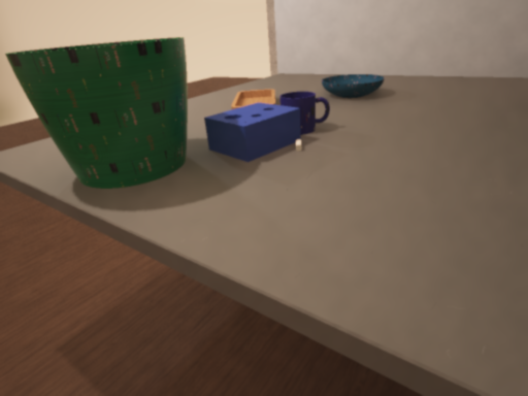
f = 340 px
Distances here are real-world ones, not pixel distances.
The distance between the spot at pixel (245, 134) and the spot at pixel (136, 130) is 171 mm.
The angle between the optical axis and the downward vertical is 63°.
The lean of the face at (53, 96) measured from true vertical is 7°.
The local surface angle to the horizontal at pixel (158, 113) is 80°.
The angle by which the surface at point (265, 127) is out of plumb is 0°.
